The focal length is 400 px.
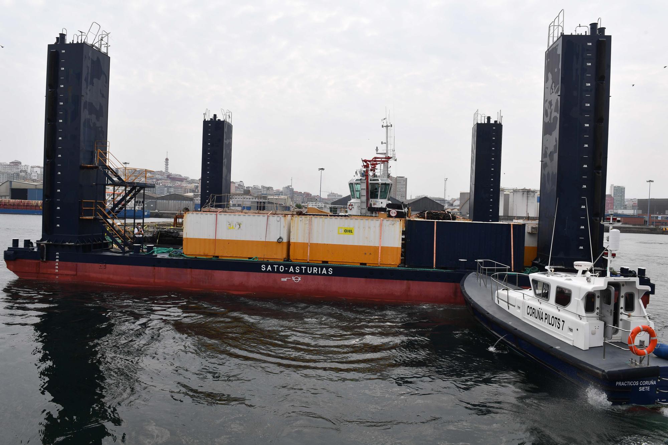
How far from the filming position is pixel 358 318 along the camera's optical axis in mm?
15711

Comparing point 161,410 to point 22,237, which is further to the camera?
point 22,237

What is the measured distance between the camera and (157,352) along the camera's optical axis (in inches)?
460

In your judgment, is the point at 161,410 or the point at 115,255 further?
the point at 115,255

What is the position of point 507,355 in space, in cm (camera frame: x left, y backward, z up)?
(-522, -1216, -402)

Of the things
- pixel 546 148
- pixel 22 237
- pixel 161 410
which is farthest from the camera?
pixel 22 237

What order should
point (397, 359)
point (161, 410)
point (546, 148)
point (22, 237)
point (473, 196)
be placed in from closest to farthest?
point (161, 410)
point (397, 359)
point (546, 148)
point (473, 196)
point (22, 237)

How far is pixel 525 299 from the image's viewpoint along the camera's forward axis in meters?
12.6

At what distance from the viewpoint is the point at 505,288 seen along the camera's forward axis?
14000mm

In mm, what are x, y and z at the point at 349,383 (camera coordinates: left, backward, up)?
(-388, -10070, -4026)

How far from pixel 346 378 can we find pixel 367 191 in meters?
14.7

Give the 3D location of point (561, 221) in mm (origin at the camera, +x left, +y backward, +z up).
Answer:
(-9665, -17156, 28)

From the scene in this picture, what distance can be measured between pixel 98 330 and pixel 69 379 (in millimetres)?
3766

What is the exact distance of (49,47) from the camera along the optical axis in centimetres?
2080

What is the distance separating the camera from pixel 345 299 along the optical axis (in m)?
18.8

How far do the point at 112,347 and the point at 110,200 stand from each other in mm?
13379

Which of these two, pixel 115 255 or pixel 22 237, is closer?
pixel 115 255

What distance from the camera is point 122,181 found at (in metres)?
21.6

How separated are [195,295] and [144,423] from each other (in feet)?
36.4

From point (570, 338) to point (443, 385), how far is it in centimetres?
350

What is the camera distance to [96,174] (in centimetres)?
2172

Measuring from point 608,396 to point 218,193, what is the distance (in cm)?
2592

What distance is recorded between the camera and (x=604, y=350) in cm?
916
